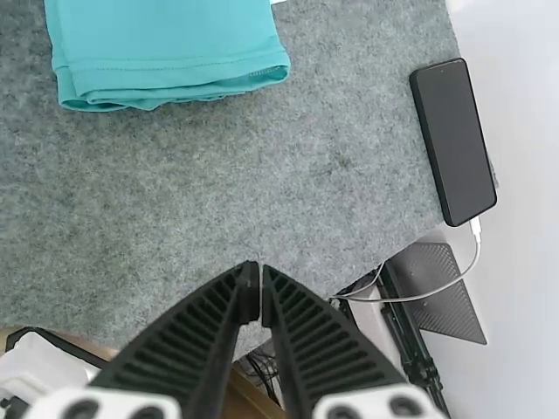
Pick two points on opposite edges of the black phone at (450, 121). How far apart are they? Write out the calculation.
True size ≈ 16.6 cm
Edge pixels: (436, 64), (474, 217)
Size in the image = √((474 - 436)² + (217 - 64)²) = 158 px
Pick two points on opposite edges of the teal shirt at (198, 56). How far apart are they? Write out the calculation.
True size ≈ 14.5 cm
Edge pixels: (51, 56), (288, 56)
Size in the image = 288 - 51 = 237 px
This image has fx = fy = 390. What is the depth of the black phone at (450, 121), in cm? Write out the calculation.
Depth = focal length × true size / size in the image = 390 × 16.6 / 158 = 41.0 cm
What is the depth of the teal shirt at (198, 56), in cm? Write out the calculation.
Depth = focal length × true size / size in the image = 390 × 14.5 / 237 = 23.9 cm
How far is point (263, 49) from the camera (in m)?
0.271
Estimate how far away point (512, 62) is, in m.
0.672
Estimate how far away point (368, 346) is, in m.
0.091
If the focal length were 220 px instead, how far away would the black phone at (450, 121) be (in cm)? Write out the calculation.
Depth = focal length × true size / size in the image = 220 × 16.6 / 158 = 23.1 cm
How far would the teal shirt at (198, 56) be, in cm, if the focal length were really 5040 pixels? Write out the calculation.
Depth = focal length × true size / size in the image = 5040 × 14.5 / 237 = 308.4 cm
